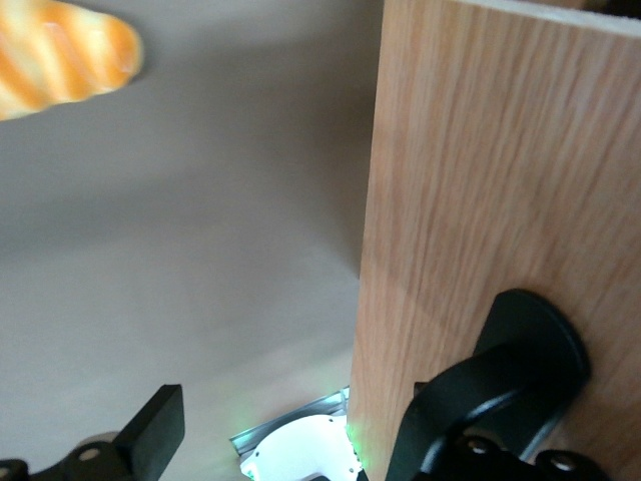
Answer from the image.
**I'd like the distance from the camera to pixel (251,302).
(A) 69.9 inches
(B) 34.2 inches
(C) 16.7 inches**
(C) 16.7 inches

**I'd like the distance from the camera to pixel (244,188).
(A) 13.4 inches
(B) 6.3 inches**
(A) 13.4 inches

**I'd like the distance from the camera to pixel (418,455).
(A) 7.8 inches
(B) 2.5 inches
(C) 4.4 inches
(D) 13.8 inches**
(C) 4.4 inches

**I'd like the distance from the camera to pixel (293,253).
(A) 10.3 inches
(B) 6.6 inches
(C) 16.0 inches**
(C) 16.0 inches

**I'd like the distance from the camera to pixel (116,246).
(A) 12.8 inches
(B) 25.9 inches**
(A) 12.8 inches

